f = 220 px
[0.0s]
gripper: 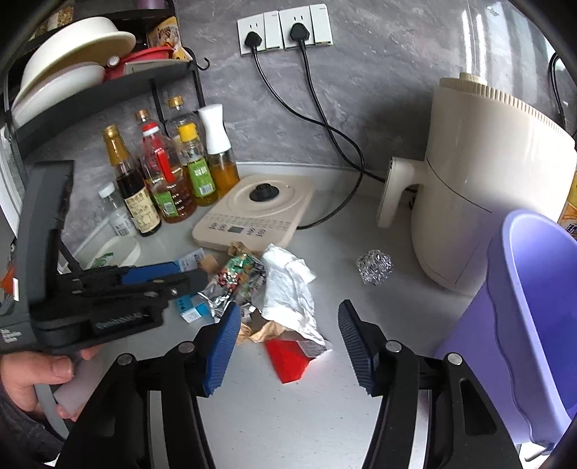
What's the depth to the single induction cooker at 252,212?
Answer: 373 mm
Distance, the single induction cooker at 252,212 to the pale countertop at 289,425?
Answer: 318 mm
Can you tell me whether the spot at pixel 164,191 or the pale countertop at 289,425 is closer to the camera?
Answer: The pale countertop at 289,425
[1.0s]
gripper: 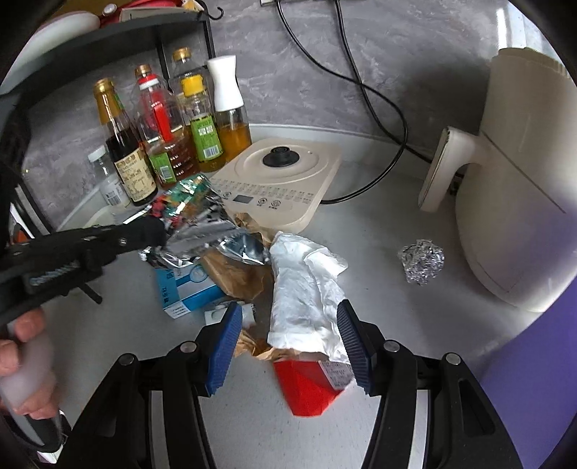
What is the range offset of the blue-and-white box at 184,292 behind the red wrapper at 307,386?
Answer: 63 mm
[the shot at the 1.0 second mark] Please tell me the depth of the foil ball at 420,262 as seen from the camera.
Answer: 174 mm
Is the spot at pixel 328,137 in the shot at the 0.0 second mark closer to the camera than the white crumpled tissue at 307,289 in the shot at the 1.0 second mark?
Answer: No
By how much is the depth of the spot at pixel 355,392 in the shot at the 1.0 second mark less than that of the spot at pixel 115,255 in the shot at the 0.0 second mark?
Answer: 209 mm
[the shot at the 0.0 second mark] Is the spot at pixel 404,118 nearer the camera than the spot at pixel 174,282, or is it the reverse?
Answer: The spot at pixel 174,282
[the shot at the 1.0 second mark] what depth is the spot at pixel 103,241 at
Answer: 80 mm
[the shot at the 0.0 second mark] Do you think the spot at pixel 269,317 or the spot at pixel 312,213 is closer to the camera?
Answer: The spot at pixel 269,317
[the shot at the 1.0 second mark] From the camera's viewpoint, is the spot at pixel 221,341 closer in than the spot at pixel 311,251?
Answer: Yes
